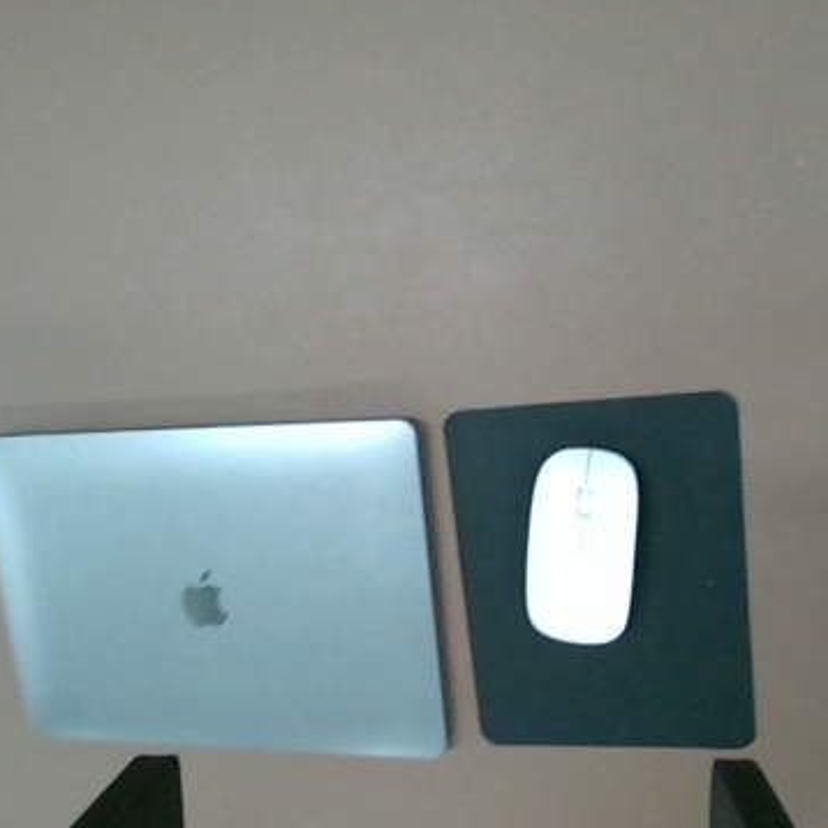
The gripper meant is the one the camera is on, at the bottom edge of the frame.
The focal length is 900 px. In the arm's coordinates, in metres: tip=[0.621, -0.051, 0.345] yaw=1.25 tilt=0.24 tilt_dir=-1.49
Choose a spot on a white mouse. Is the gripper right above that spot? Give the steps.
White mouse: pixel (583, 498)
Spot straight below the gripper: (621, 470)
Gap right in the picture ≈ -0.020 m
Gap up in the picture ≈ -0.015 m
Picture right, in the arm's axes = (cos(yaw), sin(yaw)) = (cos(1.25), sin(1.25)) = (0.315, 0.949)
Picture up, in the arm's axes = (-sin(yaw), cos(yaw)) = (-0.949, 0.315)
Move = gap right × picture right + gap up × picture up = -0.020 × (0.315, 0.949) + (-0.015) × (-0.949, 0.315) = (0.008, -0.024) m
Target = tip + move = (0.621, -0.051) + (0.008, -0.024) = (0.629, -0.075) m
Length of the move = √(0.008² + (-0.024)²) = 0.025 m
Lined up (within 0.02 m)? 0.025 ≥ 0.02, so no
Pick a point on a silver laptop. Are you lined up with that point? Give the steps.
Silver laptop: pixel (220, 586)
Spot straight below the gripper: (621, 470)
Gap right in the picture ≈ -0.249 m
Gap up in the picture ≈ -0.079 m
Picture right, in the arm's axes = (cos(yaw), sin(yaw)) = (cos(1.25), sin(1.25)) = (0.315, 0.949)
Picture up, in the arm's axes = (-sin(yaw), cos(yaw)) = (-0.949, 0.315)
Move = gap right × picture right + gap up × picture up = -0.249 × (0.315, 0.949) + (-0.079) × (-0.949, 0.315) = (-0.003, -0.261) m
Target = tip + move = (0.621, -0.051) + (-0.003, -0.261) = (0.618, -0.312) m
Length of the move = √((-0.003)² + (-0.261)²) = 0.261 m
Lined up (within 0.02 m)? 0.261 ≥ 0.02, so no
